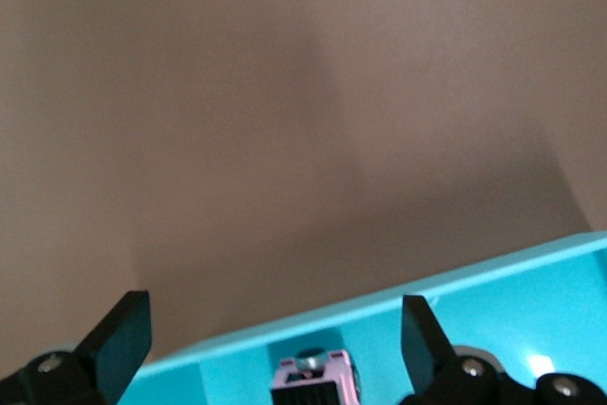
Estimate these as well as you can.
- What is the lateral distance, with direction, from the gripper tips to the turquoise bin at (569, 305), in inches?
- 7.2 inches right
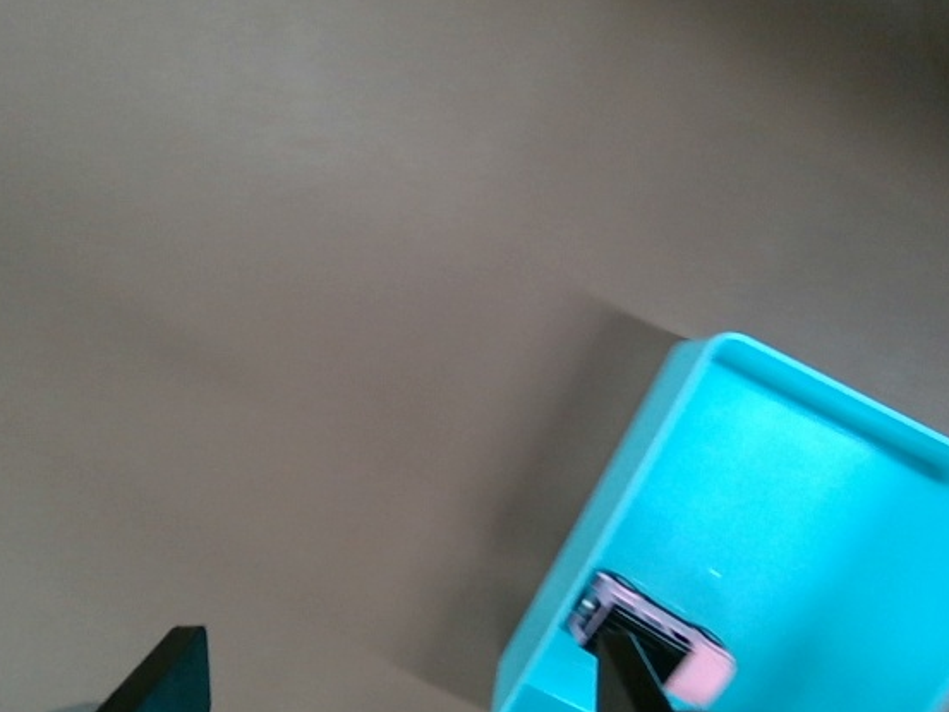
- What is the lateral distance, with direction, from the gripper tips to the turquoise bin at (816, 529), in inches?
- 11.4 inches right
